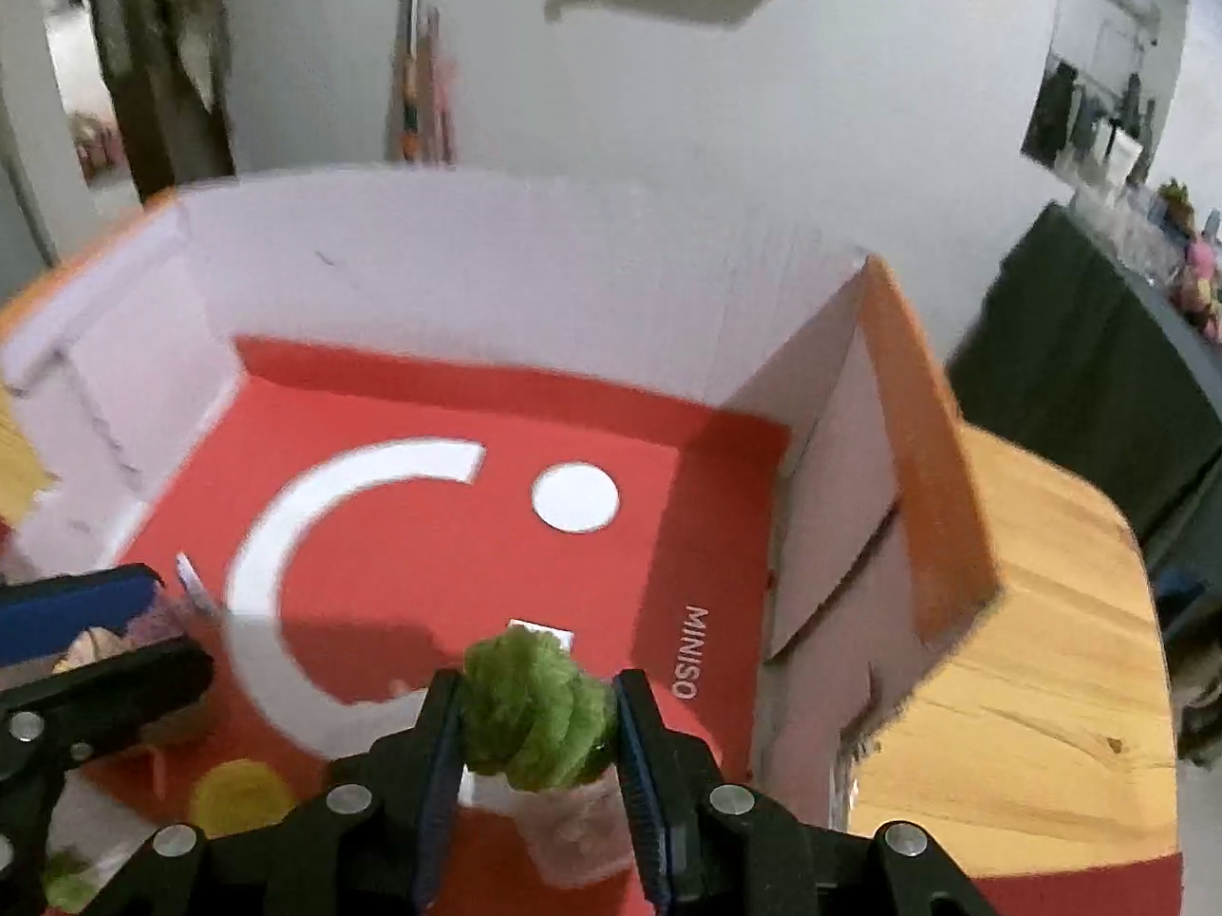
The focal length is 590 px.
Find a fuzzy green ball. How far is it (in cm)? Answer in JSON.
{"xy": [536, 719], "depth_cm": 9.9}
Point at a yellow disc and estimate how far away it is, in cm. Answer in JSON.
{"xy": [241, 795], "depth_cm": 13.5}
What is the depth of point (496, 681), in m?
0.104
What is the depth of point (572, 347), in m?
0.202
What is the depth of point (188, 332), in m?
0.212
